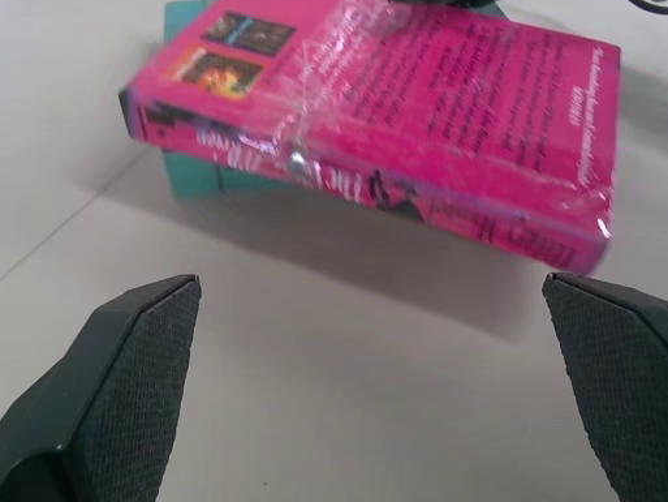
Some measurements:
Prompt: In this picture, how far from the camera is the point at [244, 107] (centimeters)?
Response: About 23.0 centimeters from the camera.

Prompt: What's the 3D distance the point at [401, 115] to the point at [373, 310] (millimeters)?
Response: The distance is about 90 millimeters.

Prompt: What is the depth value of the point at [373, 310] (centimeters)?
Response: It's 22.2 centimeters away.

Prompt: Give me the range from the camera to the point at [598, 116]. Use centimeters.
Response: 24.4 centimeters.

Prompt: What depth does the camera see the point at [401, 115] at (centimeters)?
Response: That's 23.5 centimeters.

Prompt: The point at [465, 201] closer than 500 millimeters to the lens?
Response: Yes.

